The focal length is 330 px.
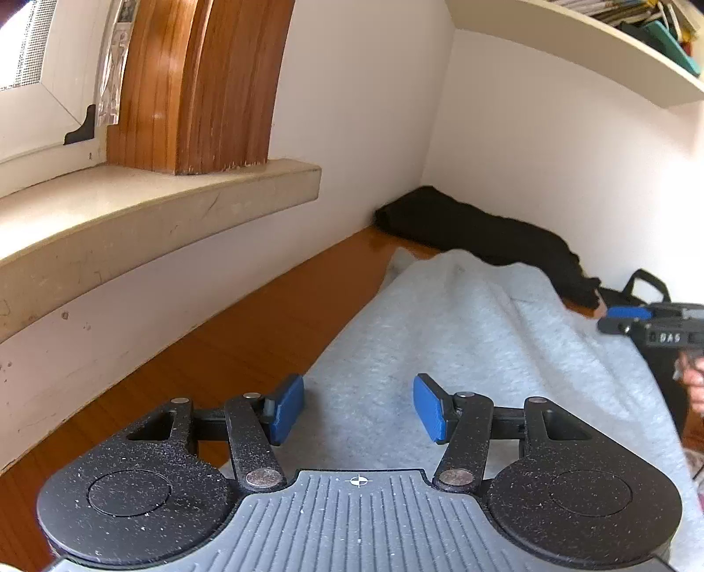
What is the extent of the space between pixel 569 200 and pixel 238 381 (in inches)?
30.59

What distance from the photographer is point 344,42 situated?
258 mm

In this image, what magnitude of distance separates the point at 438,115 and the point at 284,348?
695mm

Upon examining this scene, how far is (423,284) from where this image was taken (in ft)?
0.940

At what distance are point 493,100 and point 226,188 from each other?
719mm

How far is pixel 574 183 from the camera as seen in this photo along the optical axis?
23.95 inches

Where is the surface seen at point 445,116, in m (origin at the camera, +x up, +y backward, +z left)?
(0.435, -0.671, -0.206)

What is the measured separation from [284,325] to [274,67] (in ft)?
0.621

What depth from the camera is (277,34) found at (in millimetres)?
155

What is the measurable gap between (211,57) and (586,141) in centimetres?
77.6

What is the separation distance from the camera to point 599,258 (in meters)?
0.645

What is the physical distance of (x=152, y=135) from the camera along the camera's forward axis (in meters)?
0.148

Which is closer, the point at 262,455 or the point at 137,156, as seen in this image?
the point at 262,455

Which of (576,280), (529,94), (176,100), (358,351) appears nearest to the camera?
(176,100)

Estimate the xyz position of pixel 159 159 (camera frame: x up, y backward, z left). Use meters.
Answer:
(0.083, -0.153, 0.117)

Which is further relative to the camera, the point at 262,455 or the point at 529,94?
the point at 529,94

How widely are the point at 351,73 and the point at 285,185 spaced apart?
0.201m

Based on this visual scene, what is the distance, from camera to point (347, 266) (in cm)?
35.6

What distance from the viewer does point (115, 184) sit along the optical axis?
0.428 feet

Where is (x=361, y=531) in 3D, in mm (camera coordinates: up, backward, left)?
(-40, -47, -1)

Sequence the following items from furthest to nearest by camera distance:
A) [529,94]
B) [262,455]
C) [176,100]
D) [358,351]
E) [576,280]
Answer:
[529,94] → [576,280] → [358,351] → [176,100] → [262,455]

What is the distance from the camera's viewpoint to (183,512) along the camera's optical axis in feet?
0.150
